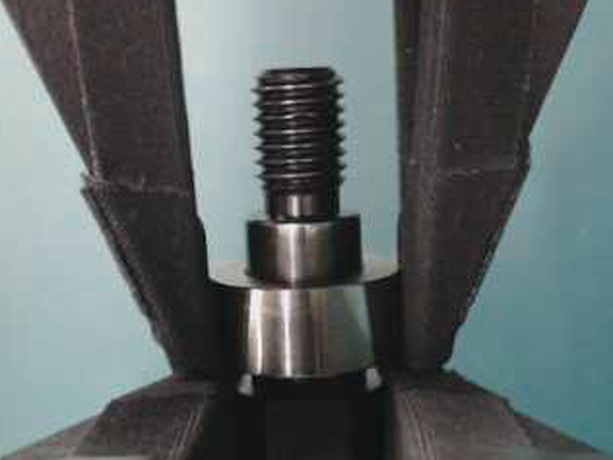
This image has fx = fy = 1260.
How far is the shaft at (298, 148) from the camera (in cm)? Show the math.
True size ≈ 1.6 cm
Edges: (298, 68), (298, 220)
Size in the image = 220 − 68 = 152 px
Depth = focal length × true size / size in the image = 1260 × 1.6 / 152 = 13.3 cm
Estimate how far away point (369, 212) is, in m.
0.208
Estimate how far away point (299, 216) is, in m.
0.139
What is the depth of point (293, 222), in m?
0.138
